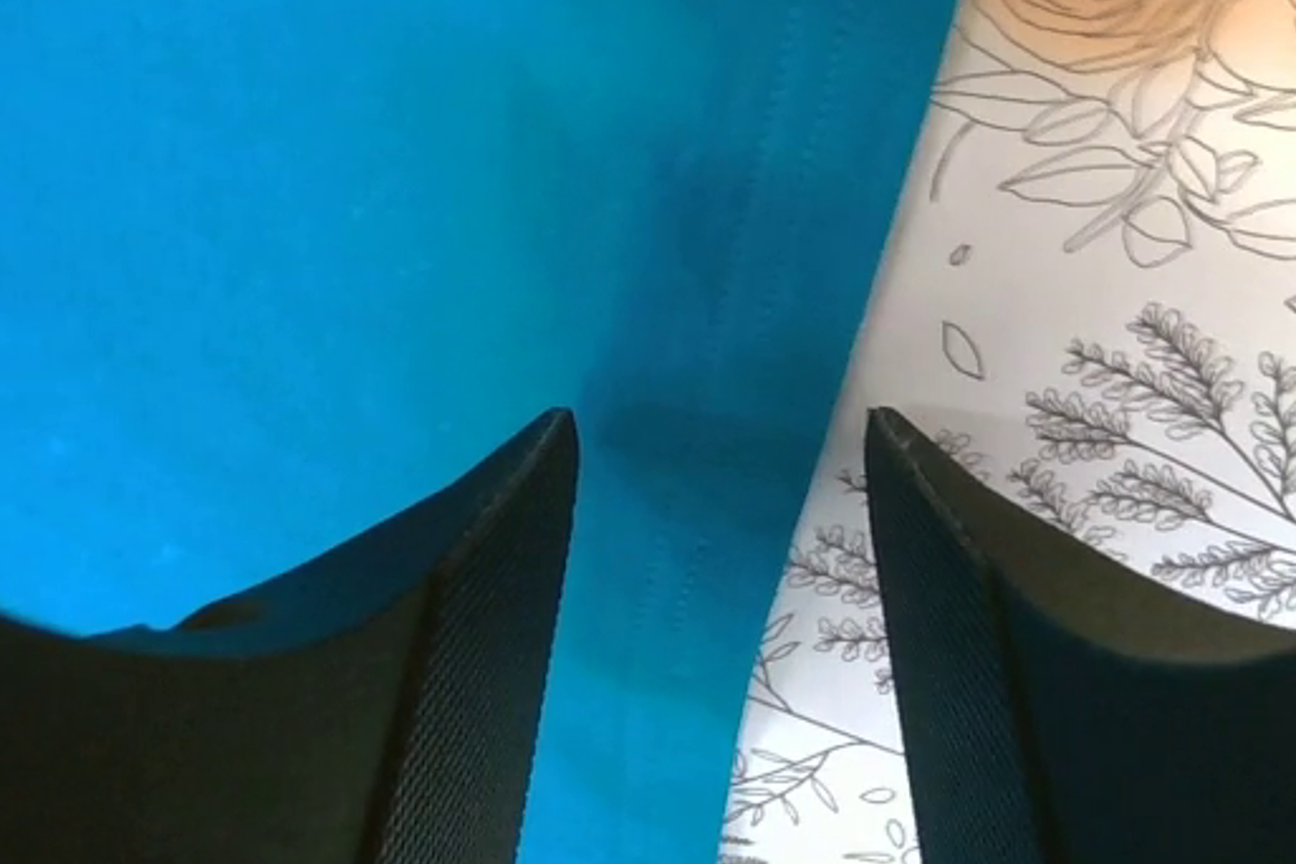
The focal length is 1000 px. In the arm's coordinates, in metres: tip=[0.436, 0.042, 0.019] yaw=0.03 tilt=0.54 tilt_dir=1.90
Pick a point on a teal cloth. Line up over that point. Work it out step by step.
Teal cloth: pixel (428, 64)
Spot straight below the gripper: (726, 410)
Error right in the picture ≈ -0.042 m
Error up in the picture ≈ 0.053 m
Picture right, in the arm's axes = (cos(yaw), sin(yaw)) = (cos(0.03), sin(0.03)) = (1.000, 0.030)
Picture up, in the arm's axes = (-sin(yaw), cos(yaw)) = (-0.030, 1.000)
Move = error right × picture right + error up × picture up = -0.042 × (1.000, 0.030) + 0.053 × (-0.030, 1.000) = (-0.044, 0.052) m
Target = tip + move = (0.436, 0.042) + (-0.044, 0.052) = (0.392, 0.094) m
Length of the move = √((-0.044)² + 0.052²) = 0.068 m
Already lined up (within 0.02 m)? 0.068 ≥ 0.02, so no
